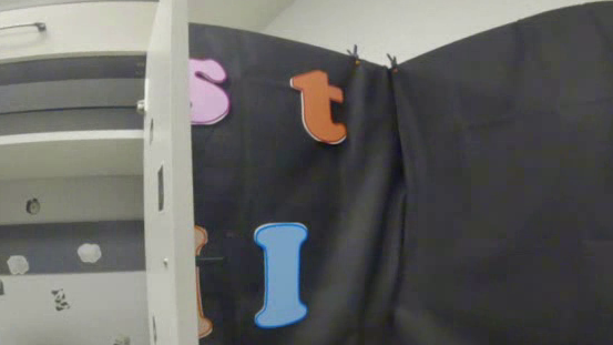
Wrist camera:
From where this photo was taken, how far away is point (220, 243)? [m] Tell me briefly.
Maybe 0.82 m.
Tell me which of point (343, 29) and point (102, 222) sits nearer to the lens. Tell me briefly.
Point (102, 222), by the look of it.
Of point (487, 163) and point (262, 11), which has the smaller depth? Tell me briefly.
Looks like point (487, 163).
